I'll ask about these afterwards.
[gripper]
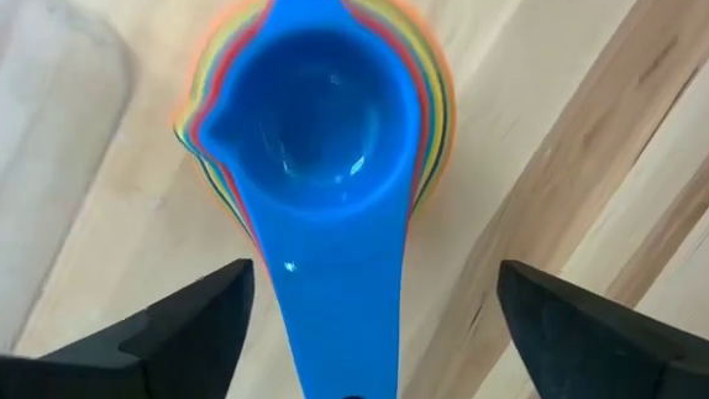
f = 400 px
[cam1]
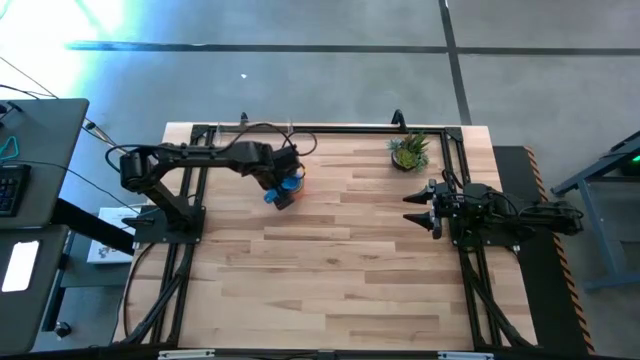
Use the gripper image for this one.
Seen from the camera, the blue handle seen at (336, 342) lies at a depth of 4.7 inches.
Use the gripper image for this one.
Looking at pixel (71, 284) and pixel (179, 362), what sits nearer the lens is pixel (179, 362).
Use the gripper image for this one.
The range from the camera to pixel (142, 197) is 7.0 inches.
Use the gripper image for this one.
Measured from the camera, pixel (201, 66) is 6.8 inches away.
